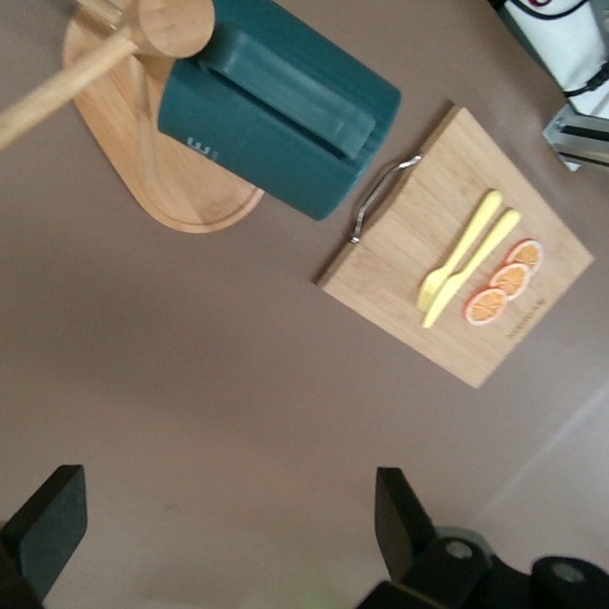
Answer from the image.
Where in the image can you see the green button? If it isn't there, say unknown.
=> unknown
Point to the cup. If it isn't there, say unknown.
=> (x=277, y=108)
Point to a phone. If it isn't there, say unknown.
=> unknown
